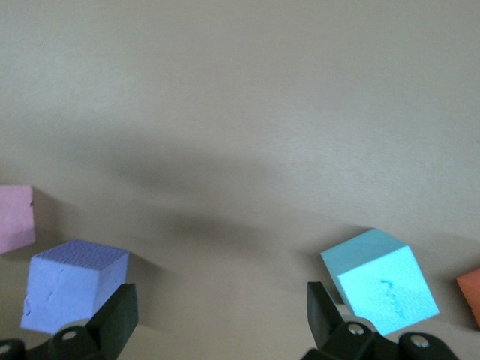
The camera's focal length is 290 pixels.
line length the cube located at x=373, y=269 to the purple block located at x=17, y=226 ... 32.3 cm
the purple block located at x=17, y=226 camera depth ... 27.7 cm
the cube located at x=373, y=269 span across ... 6.2 cm
